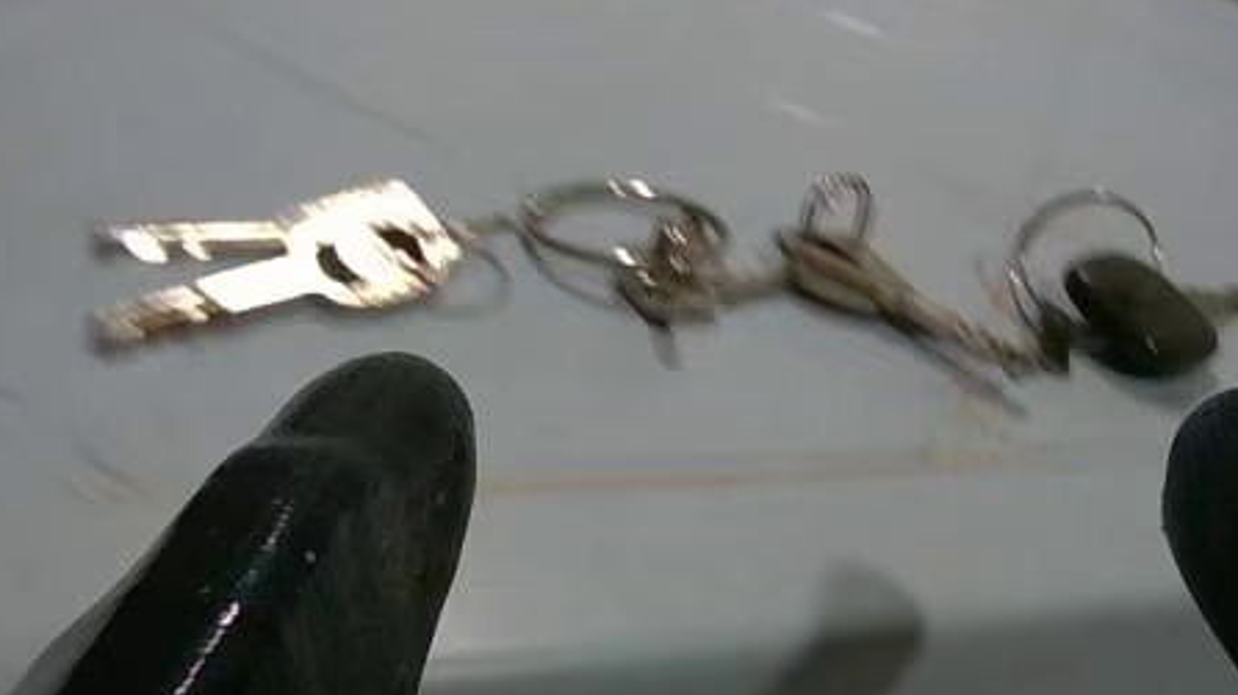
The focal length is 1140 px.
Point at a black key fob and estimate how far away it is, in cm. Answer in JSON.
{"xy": [1145, 328], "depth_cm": 23.6}
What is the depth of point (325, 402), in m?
0.09
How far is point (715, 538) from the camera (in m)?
0.17
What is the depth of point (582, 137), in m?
0.27
